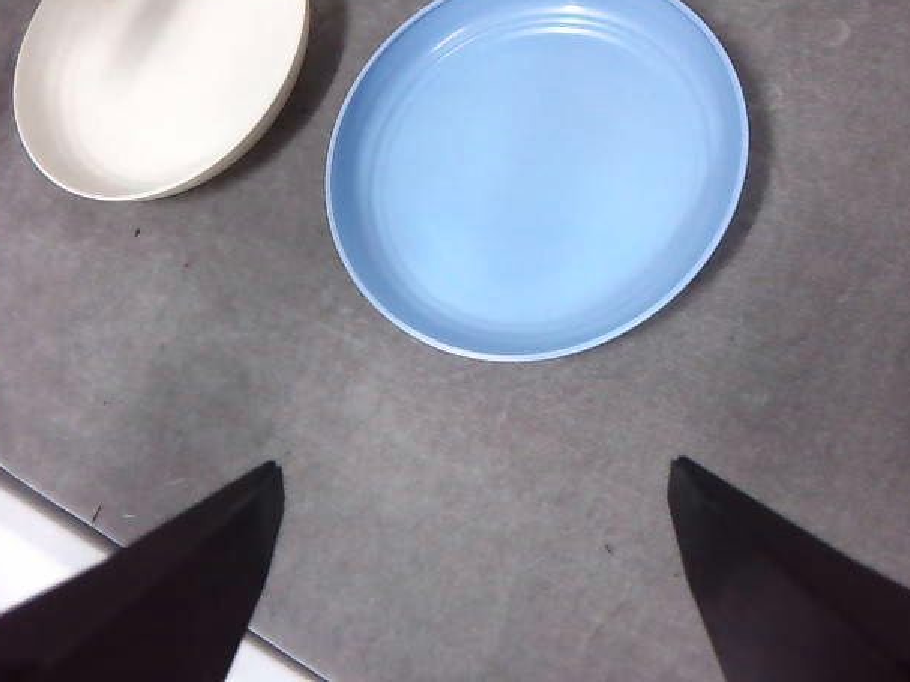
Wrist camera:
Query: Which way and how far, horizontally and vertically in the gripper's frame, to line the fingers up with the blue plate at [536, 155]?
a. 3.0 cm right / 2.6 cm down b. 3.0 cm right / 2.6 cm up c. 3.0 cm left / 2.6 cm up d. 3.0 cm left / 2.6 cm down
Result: b.
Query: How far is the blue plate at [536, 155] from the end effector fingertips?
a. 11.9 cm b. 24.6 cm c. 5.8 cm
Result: b.
